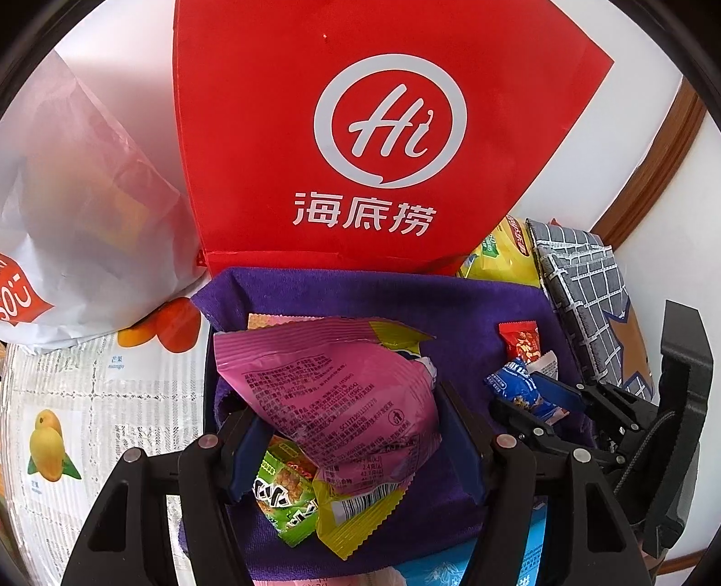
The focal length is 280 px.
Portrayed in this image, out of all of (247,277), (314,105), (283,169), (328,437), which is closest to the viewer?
(328,437)

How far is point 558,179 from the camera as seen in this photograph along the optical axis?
32.9 cm

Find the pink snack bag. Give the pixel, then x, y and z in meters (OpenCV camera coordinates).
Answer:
(334, 389), at (-0.009, 0.033, 0.093)

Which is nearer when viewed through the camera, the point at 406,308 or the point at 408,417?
the point at 408,417

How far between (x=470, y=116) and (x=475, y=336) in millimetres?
194

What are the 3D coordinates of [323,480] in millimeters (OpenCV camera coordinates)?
(-15, 77, 96)

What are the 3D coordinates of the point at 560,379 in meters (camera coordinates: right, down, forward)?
(0.205, 0.084, 0.223)

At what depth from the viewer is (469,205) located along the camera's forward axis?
0.595ft

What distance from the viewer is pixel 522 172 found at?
157 mm

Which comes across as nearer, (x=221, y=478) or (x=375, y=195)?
(x=221, y=478)

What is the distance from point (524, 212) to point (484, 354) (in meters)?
0.268

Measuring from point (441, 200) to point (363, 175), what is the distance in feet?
0.186

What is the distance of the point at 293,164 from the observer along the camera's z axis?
0.139 metres

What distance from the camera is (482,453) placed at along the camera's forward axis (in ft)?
0.220

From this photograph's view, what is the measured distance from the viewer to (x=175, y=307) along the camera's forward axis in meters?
0.198

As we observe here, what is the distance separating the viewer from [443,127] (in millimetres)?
130

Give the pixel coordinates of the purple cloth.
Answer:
(362,293)

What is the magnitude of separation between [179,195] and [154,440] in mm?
188

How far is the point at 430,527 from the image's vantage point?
0.136m

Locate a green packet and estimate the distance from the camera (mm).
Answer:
[284,498], 102 mm
